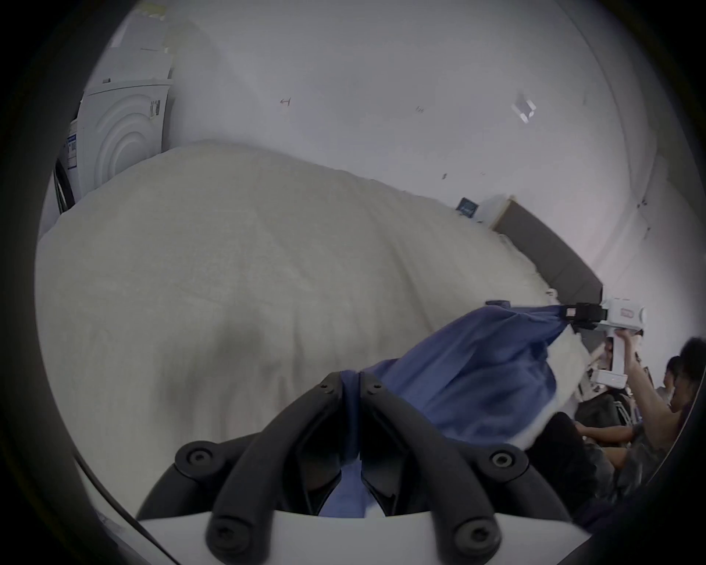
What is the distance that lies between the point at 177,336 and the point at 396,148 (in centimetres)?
119.2

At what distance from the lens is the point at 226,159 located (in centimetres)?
54.7

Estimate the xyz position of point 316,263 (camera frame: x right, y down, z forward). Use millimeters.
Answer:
(-59, -31, 329)

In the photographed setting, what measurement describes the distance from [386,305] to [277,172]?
1.793 feet

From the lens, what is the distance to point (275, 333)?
0.726 feet

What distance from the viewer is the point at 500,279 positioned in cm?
63.3

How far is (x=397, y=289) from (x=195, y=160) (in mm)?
726

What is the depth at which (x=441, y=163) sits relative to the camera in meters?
1.045

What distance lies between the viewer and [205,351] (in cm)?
17.2

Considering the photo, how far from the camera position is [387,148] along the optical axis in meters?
0.955

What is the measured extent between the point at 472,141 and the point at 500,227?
0.655 meters

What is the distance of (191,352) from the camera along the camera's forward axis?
0.163m

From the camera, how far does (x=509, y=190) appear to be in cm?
120.5

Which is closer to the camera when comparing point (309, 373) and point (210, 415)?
point (210, 415)

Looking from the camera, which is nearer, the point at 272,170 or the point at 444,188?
the point at 272,170

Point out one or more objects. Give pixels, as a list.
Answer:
- blue shirt (469, 366)

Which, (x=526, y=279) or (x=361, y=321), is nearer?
(x=361, y=321)

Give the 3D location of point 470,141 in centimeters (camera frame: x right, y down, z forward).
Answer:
(71.0, -86.4, 94.9)
